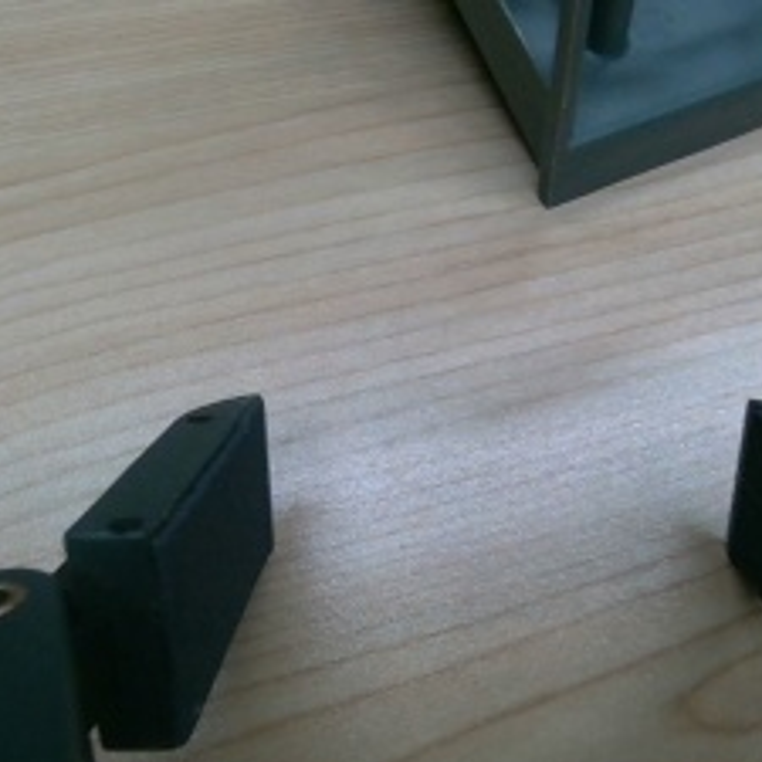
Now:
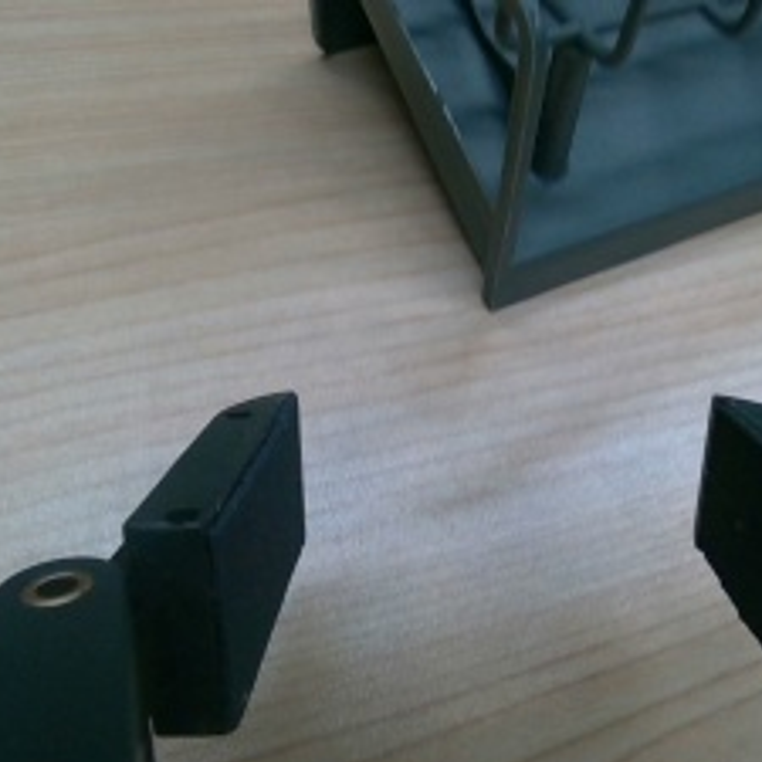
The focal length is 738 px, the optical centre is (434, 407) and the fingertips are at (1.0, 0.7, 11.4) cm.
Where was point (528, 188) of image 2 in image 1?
[585, 66]
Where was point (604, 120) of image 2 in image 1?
out of view
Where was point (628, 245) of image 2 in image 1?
[697, 134]
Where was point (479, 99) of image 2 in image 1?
out of view
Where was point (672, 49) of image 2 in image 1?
out of view
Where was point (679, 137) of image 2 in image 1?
[751, 6]
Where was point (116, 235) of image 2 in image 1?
[148, 148]
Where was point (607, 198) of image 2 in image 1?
[673, 74]
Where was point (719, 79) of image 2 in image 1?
out of view
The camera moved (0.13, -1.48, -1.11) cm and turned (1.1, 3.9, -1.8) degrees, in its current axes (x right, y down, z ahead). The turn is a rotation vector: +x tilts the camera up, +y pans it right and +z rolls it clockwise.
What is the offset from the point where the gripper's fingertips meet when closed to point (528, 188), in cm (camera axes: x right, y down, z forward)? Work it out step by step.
Same point in image 1: (585, 66)
Lens distortion: small
With the camera's turn undone = (585, 66) rotated by (-1.1, -3.9, 1.8) degrees = (542, 91)
Disparity in y = 91 - 188 = -97 px
Pixels from centre = 91 - 407 = -316 px
Depth = (focal length * move down - pixels from centre * move ahead) / disparity = (738 * (-1.48) - (-316) * (-1.11)) / (-97) = (-1092.24 - 350.76) / (-97) = -1443 / (-97) = 14.9 cm
Right of the camera = (x - centre x) * depth / focal length = (528 - 434) * 14.9 / 738 = 1.9 cm
Down from the camera = (y - centre y) * depth / focal length = (188 - 407) * 14.9 / 738 = -4.4 cm
From the fingertips = (right, down, depth) - fingertips = (1.9, -4.4, 14.9) - (1.0, 0.7, 11.4) = (0.9, -5.1, 3.5) cm
If I closed now, would that point be between the fingertips? no
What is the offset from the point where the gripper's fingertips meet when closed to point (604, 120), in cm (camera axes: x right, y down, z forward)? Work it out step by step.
Same point in image 1: out of view, so can't triangulate
Depth by eye: about 15.4 cm
Right of the camera = (x - centre x) * depth / focal length = (604 - 434) * 15.4 / 738 = 3.5 cm
Down from the camera = (y - centre y) * depth / focal length = (120 - 407) * 15.4 / 738 = -6.0 cm
From the fingertips = (right, down, depth) - fingertips = (3.5, -6.0, 15.4) - (1.0, 0.7, 11.4) = (2.5, -6.7, 4.0) cm
If I closed now, would that point be between the fingertips? no
